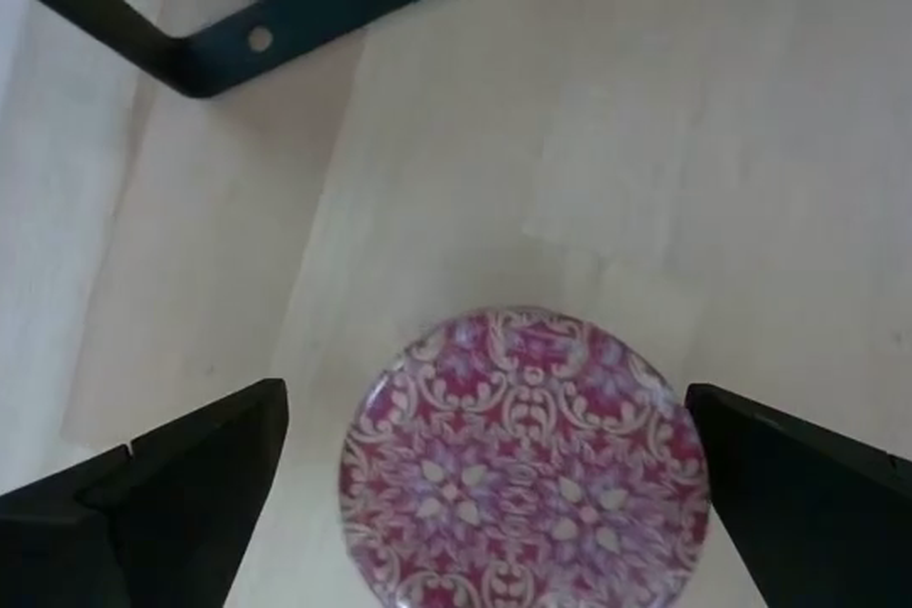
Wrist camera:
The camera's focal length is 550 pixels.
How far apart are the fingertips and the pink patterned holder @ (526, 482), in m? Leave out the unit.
0.023
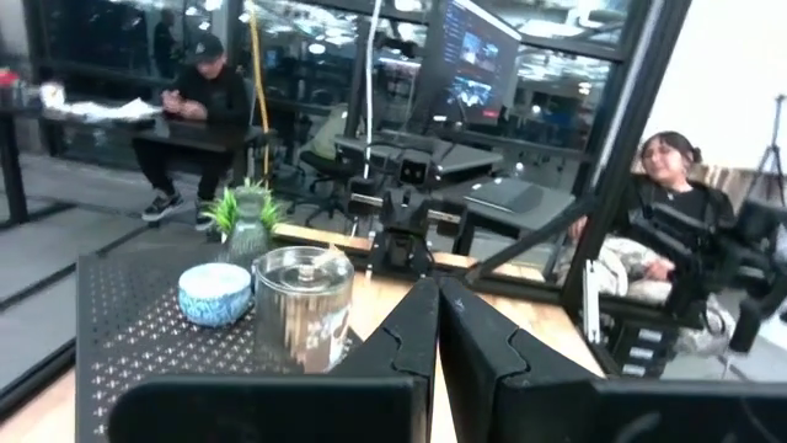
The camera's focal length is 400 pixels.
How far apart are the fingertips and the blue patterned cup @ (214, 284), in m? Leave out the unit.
0.310
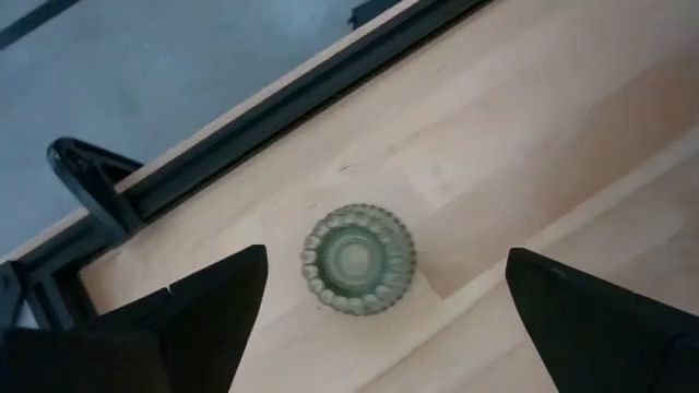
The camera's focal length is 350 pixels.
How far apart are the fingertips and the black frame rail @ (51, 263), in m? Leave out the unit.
0.223
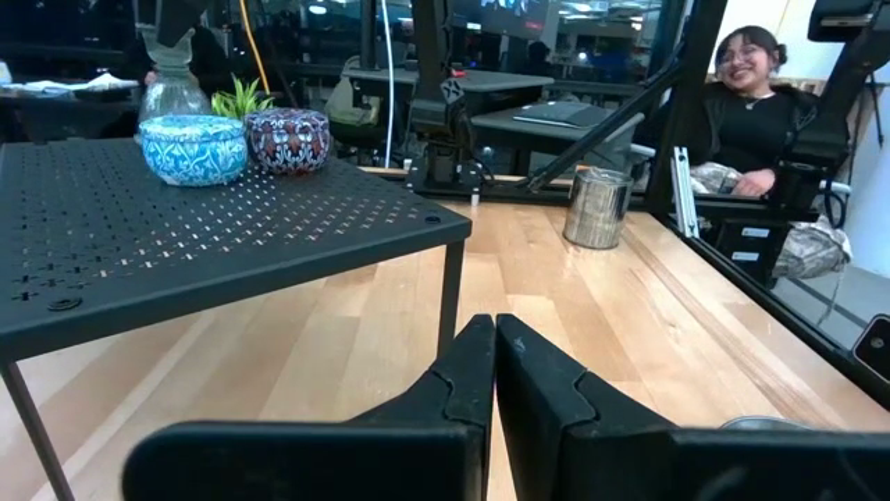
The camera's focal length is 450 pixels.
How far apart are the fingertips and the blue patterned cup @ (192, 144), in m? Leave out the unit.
0.256
